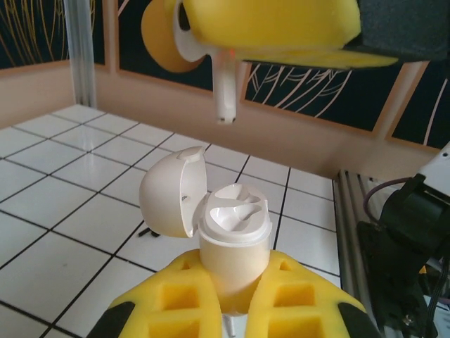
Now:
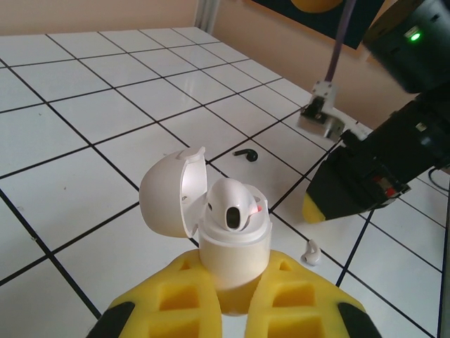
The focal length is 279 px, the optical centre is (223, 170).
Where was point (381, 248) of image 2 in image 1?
hidden
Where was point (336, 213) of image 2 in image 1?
hidden
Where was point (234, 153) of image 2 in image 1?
[138, 235]
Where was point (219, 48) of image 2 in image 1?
[106, 121]
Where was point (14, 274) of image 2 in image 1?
out of view
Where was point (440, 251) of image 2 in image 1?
[335, 256]
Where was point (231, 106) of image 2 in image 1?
[128, 183]
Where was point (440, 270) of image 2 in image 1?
[338, 274]
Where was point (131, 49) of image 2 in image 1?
[9, 152]
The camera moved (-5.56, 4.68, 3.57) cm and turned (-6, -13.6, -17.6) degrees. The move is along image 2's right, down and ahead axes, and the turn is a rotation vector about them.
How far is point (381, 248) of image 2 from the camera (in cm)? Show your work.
Match in image 1: hidden, so can't triangulate
Depth by eye ~ 33.3 cm
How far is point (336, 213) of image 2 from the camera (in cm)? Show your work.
Match in image 1: hidden, so can't triangulate
Depth by eye ~ 26.6 cm
